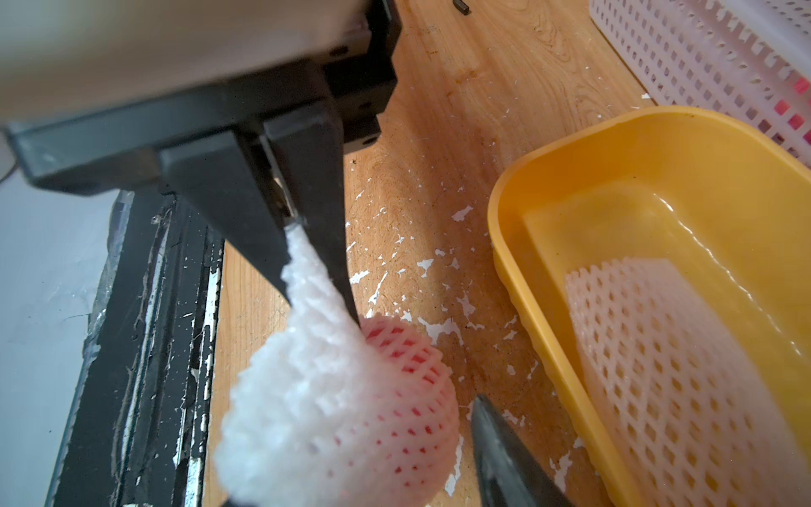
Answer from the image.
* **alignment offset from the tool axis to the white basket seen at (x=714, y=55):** 20.8 cm to the right and 11.0 cm up
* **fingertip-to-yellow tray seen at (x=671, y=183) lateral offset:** 20.0 cm to the right
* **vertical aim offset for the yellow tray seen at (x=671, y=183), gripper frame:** 3.3 cm up
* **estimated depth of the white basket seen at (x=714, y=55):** 18.7 cm
